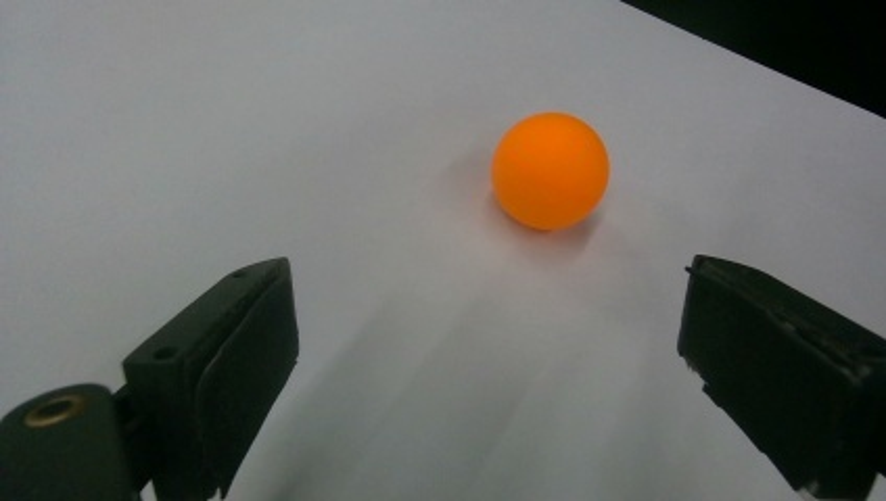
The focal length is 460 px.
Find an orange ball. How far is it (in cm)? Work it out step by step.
Pixel: (552, 159)
Edges: (492, 171), (607, 171)
Size in the image = 607 - 492 = 115 px
Real size: about 3.7 cm
Depth = focal length * real size / size in the image = 460 * 3.7 / 115 = 14.8 cm
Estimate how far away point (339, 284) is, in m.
0.14
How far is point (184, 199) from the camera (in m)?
0.15
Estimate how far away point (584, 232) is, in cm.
17.0
